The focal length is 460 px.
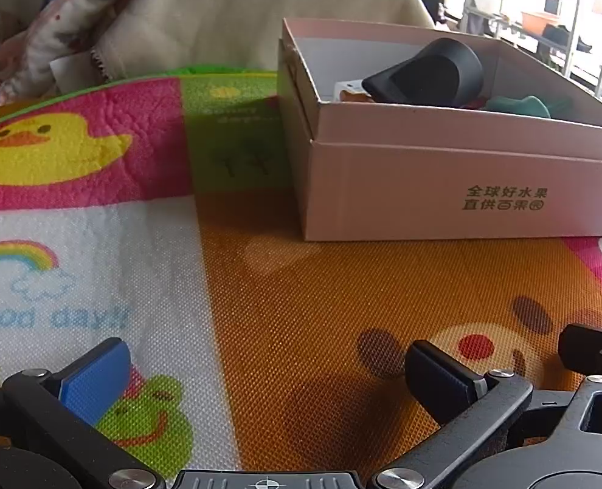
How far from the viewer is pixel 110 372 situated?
0.400 feet

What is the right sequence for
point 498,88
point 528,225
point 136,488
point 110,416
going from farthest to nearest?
point 498,88, point 528,225, point 110,416, point 136,488

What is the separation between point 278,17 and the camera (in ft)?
1.349

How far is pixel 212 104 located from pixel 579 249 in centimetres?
28.0

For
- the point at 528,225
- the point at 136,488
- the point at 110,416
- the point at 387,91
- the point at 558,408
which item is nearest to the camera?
the point at 136,488

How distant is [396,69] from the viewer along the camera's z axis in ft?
0.864

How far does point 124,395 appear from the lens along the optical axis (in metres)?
0.140

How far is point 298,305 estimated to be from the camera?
179 millimetres

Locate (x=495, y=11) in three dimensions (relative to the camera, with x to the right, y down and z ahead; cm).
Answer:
(116.7, -134.6, 224.3)

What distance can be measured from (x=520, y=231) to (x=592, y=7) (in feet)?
7.304

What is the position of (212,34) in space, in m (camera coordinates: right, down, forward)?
(-0.084, -0.207, 0.408)

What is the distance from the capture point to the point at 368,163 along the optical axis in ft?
0.607

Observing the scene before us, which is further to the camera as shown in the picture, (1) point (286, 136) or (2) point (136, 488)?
(1) point (286, 136)

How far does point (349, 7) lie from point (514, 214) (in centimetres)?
30.9

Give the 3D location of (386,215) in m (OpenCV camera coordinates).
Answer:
(0.038, -0.013, 0.202)

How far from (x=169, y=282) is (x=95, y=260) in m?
0.039

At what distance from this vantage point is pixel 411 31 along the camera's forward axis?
33.4 cm

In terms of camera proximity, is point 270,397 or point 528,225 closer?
point 270,397

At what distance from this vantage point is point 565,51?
1.682 m

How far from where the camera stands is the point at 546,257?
0.702 feet

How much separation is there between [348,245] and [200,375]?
93 mm

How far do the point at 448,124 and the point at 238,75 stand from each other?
0.272 metres

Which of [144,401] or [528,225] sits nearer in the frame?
[144,401]
